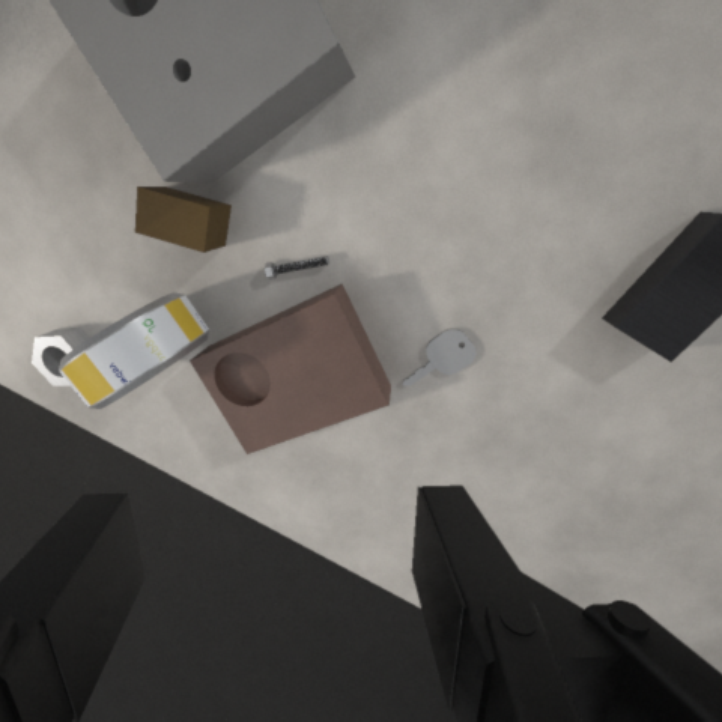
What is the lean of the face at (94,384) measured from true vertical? 85°
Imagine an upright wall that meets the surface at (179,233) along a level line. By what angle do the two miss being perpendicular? 0°
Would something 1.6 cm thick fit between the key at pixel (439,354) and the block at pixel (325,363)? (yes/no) no
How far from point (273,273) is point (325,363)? 6.6 cm
